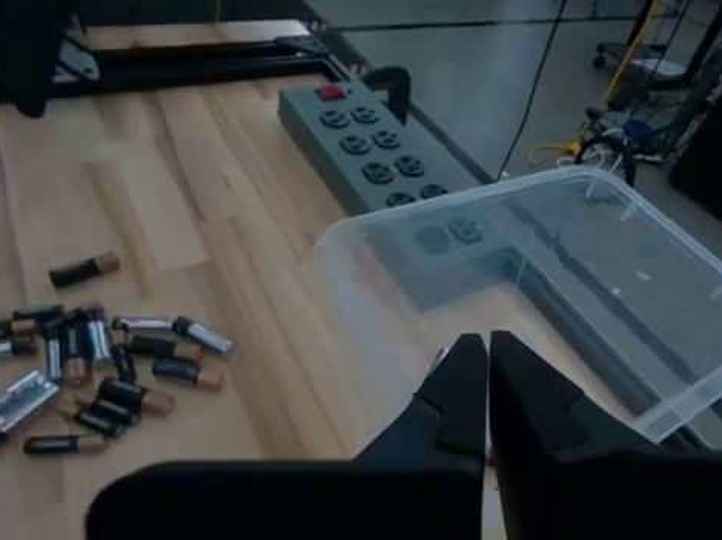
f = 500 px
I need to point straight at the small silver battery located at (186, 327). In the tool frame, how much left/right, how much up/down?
left: 19.6 cm; down: 12.2 cm

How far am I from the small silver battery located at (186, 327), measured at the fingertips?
33.5 cm

